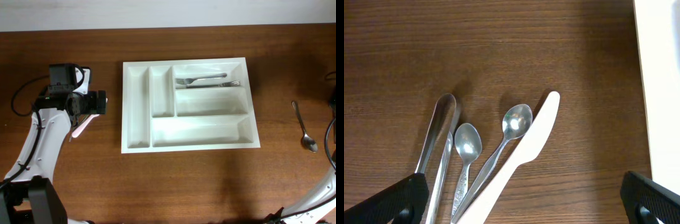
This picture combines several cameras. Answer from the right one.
Query: What's the forward offset of the white knife at column 531, row 139 from the fingertips along the tool axis? A rough figure will do. Reply in plain English.
Result: Around 10cm forward.
